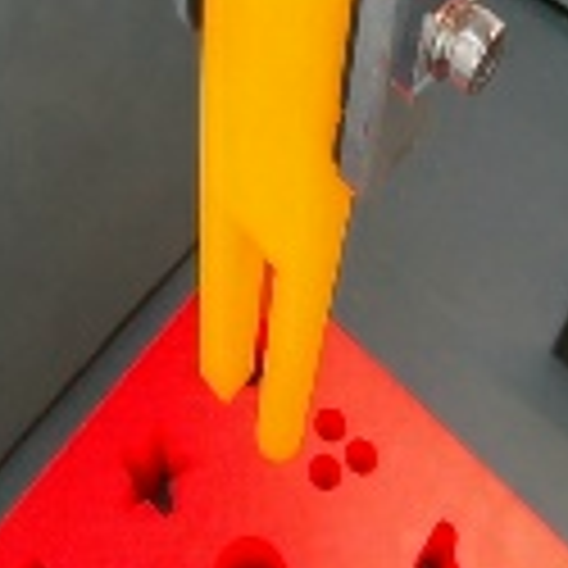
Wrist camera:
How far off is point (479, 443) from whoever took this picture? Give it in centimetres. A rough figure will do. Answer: 43 centimetres
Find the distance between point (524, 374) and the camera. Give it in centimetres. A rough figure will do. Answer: 45 centimetres
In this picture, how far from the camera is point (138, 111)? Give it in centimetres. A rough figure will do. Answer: 45 centimetres
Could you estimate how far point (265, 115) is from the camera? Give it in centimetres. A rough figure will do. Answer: 15 centimetres
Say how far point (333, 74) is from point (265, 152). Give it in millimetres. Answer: 31 millimetres
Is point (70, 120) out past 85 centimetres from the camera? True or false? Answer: False
